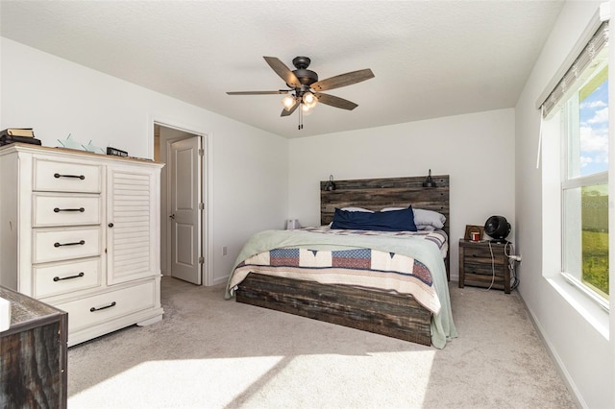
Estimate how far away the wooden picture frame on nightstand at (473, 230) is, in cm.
407.8
